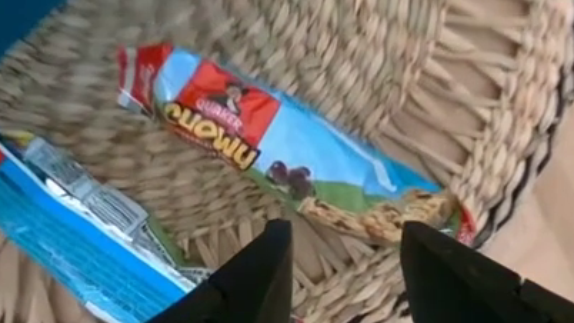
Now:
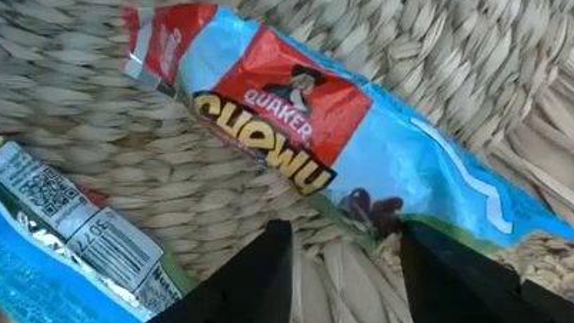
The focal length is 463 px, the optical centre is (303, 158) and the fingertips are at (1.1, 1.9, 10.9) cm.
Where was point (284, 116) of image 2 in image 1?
[223, 115]
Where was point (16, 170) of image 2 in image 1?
[43, 155]
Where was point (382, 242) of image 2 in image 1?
[302, 203]
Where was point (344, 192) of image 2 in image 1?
[268, 164]
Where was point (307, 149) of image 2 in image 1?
[240, 136]
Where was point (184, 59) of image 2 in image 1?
[156, 82]
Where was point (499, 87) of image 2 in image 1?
[380, 85]
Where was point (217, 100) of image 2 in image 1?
[178, 107]
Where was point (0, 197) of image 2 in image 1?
[34, 172]
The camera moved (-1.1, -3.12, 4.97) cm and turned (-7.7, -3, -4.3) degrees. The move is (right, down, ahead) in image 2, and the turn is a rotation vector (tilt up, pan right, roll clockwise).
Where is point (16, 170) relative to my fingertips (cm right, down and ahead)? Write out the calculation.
In image 1: (43, 155)
Lens distortion: small
With the camera's turn undone = (43, 155) rotated by (7.7, 3, 4.3) degrees = (74, 75)
Shift in y = 75 - 170 = -95 px
Pixels from centre = 75 - 158 = -83 px
Depth = (focal length * move down - pixels from centre * move ahead) / shift = (463 * (-3.12) - (-83) * 4.97) / (-95) = (-1444.56 - (-412.51)) / (-95) = -1032.05 / (-95) = 10.9 cm
Right of the camera = (x - centre x) * depth / focal length = (16 - 303) * 10.9 / 463 = -6.8 cm
Down from the camera = (y - centre y) * depth / focal length = (170 - 158) * 10.9 / 463 = 0.3 cm
Offset = (right, down, depth) - fingertips = (-6.8, 0.3, 10.9) - (1.1, 1.9, 10.9) = (-7.9, -1.6, 0.0) cm
Between the fingers? no
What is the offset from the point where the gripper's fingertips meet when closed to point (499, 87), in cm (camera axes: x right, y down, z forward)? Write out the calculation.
In image 1: (380, 85)
Lens distortion: small
With the camera's turn undone = (380, 85) rotated by (7.7, 3, 4.3) degrees = (416, 26)
Shift in x = 416 - 499 = -83 px
Pixels from centre = 416 - 303 = 113 px
Depth = (focal length * move right - pixels from centre * move ahead) / shift = (463 * (-1.1) - 113 * 4.97) / (-83) = (-509.3 - 561.61) / (-83) = -1070.91 / (-83) = 12.9 cm
Right of the camera = (x - centre x) * depth / focal length = (499 - 303) * 12.9 / 463 = 5.5 cm
Down from the camera = (y - centre y) * depth / focal length = (87 - 158) * 12.9 / 463 = -2.0 cm
Offset = (right, down, depth) - fingertips = (5.5, -2.0, 12.9) - (1.1, 1.9, 10.9) = (4.4, -3.9, 2.0) cm
Between the fingers? no
